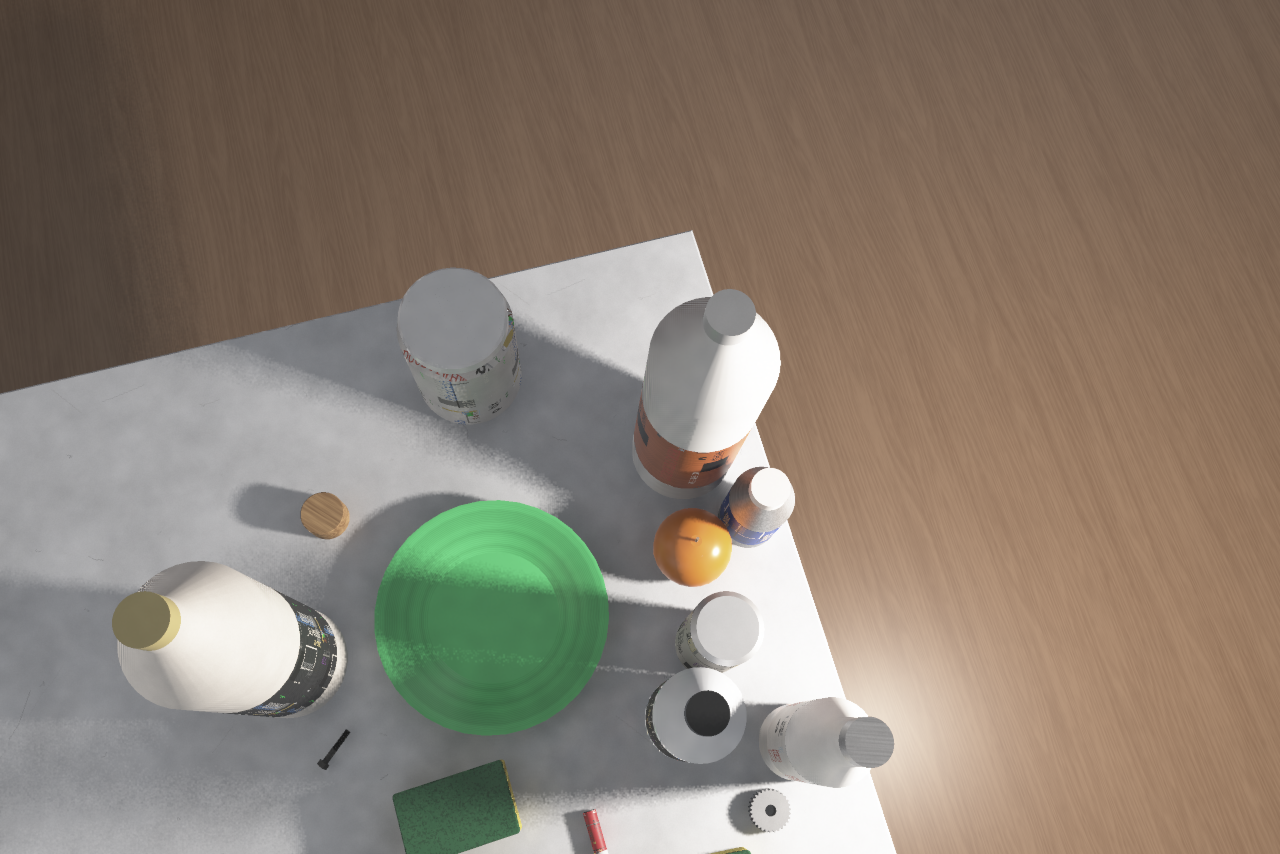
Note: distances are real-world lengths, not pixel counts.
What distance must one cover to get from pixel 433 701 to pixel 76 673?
287 mm

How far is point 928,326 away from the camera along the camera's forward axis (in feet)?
5.461

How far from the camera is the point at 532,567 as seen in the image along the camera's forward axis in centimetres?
88.8

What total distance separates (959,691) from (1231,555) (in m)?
0.473

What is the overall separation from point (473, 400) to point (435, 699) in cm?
23.9

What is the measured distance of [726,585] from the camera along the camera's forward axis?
897 millimetres

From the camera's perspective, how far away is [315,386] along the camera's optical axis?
92.7cm

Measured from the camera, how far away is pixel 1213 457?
1629mm

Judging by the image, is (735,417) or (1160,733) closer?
(735,417)

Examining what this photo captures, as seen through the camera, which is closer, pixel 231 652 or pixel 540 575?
pixel 231 652

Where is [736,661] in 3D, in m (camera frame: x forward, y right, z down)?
(0.749, 0.068, 0.165)

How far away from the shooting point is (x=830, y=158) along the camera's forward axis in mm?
1740

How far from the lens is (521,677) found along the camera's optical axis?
862mm

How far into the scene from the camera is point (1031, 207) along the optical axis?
1734 millimetres

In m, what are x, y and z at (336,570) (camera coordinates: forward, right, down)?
(0.883, -0.252, 0.119)

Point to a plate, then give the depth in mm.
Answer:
[491,617], 875 mm

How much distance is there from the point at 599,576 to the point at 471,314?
23.8 cm
